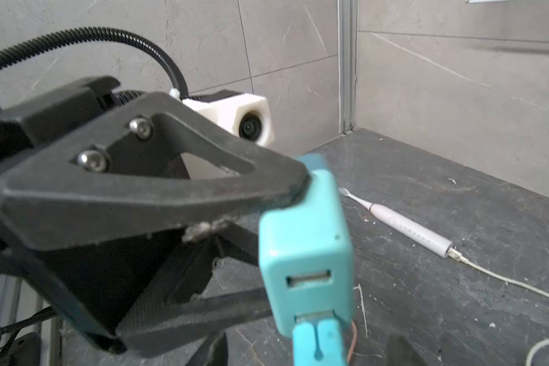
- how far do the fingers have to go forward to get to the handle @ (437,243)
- 10.4 in
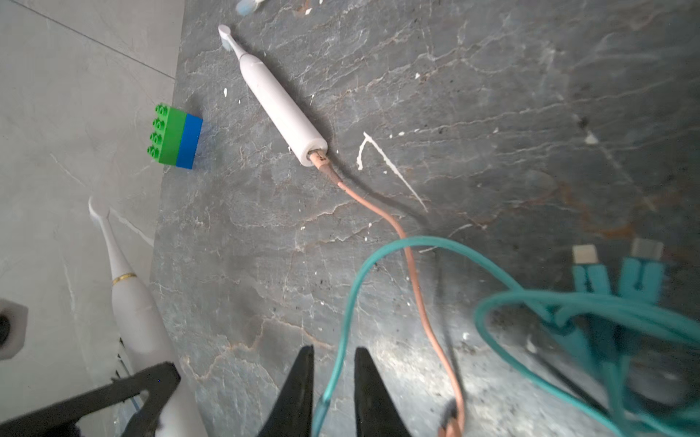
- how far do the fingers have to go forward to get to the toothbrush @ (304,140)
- 4.8 in
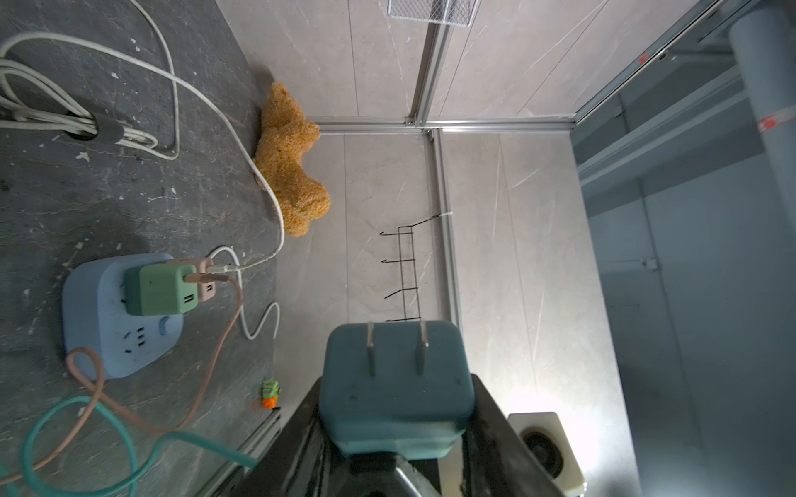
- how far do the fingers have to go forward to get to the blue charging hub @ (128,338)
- 4.6 in
